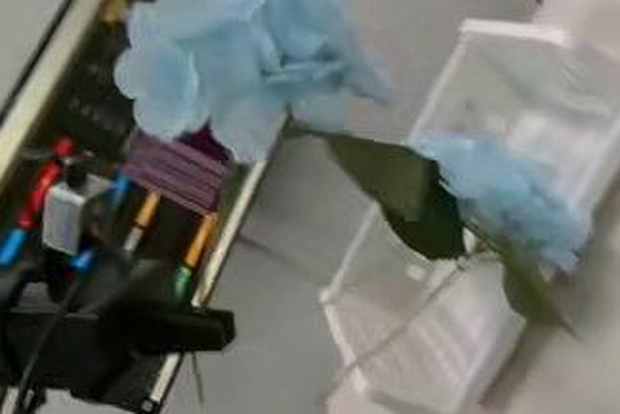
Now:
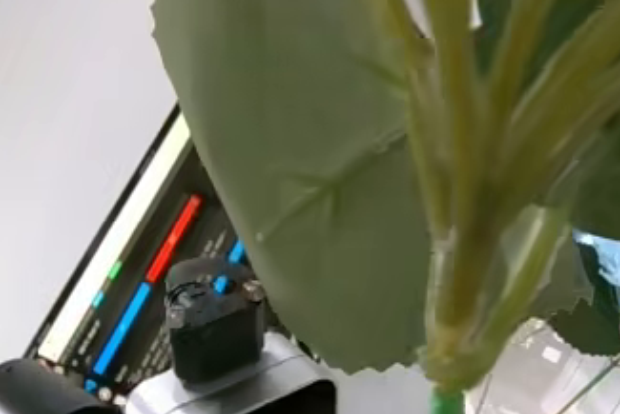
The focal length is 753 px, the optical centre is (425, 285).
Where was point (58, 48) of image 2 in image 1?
out of view
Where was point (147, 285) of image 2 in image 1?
[20, 231]
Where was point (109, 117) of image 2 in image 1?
out of view
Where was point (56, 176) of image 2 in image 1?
out of view
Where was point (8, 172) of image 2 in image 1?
out of view
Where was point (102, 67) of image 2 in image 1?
out of view
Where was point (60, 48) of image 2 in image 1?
out of view
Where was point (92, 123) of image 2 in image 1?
out of view
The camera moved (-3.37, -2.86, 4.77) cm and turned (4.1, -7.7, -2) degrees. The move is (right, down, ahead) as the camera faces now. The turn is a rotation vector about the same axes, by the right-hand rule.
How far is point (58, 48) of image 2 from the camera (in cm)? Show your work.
Same point in image 1: out of view, so can't triangulate
Estimated depth: about 200.7 cm
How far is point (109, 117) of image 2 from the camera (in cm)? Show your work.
Same point in image 1: out of view, so can't triangulate
Estimated depth: about 205.5 cm
